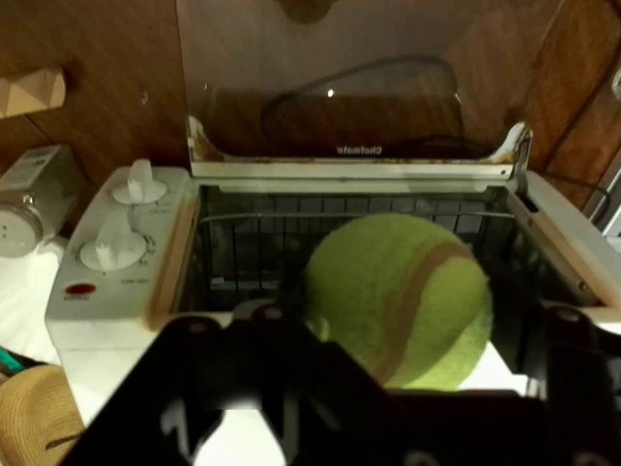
The camera depth at the spot at (289, 70) is 38 cm.
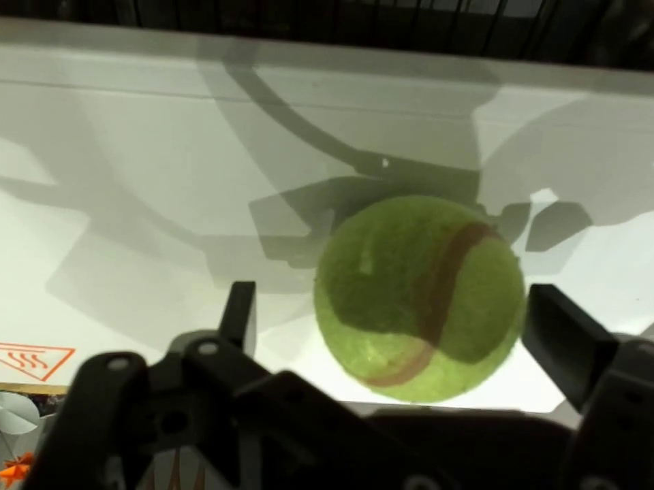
The camera depth at the fuzzy yellow-green tennis ball at pixel (419, 300) is 14 cm.
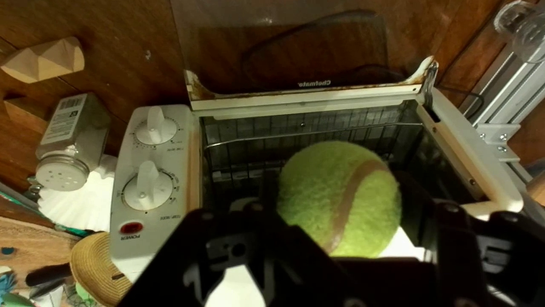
The camera depth at the tennis ball at pixel (340, 200) is 13 cm.
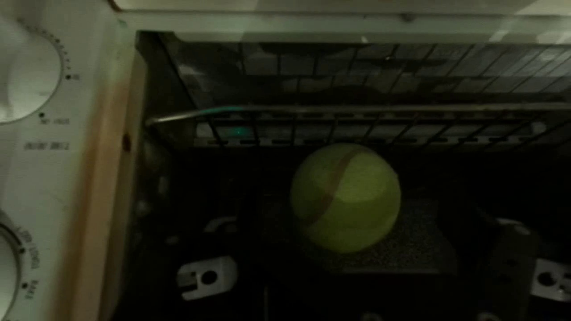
The camera depth at the knobs at pixel (31, 78) is 12 cm.
